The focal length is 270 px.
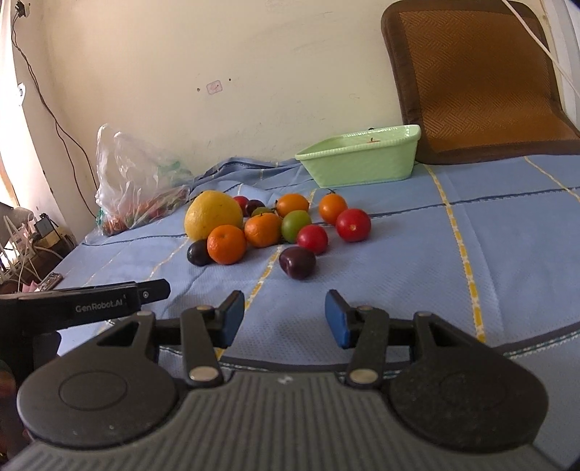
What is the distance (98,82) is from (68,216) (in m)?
0.410

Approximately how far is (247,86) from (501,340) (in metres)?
0.528

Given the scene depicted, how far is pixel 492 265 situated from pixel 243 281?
189mm

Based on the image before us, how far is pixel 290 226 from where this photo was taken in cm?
23.7

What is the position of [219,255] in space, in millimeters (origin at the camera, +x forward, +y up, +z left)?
(240, -19, 60)

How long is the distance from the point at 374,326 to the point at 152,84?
649 mm

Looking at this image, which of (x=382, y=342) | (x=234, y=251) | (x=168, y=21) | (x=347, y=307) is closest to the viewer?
(x=382, y=342)

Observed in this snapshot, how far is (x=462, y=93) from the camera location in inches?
13.32

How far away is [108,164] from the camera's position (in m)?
0.453

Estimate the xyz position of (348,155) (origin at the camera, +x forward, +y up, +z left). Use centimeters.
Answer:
(30.5, 9.3, -7.5)

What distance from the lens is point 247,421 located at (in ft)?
0.140

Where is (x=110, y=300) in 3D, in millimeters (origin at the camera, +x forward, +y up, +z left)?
(144, -43, 112)

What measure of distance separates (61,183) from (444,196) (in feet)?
3.035

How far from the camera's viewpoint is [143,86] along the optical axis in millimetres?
500

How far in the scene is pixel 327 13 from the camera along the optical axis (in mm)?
348

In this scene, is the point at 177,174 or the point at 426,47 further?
the point at 177,174

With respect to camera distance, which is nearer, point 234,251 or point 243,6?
point 234,251

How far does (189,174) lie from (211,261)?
354 millimetres

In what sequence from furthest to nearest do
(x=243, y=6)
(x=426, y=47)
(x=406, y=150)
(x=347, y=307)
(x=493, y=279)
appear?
(x=243, y=6) → (x=426, y=47) → (x=406, y=150) → (x=493, y=279) → (x=347, y=307)

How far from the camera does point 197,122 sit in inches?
20.67

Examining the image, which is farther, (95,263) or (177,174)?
(177,174)

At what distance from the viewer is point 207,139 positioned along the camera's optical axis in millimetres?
543

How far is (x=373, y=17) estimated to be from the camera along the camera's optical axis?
1.084 ft
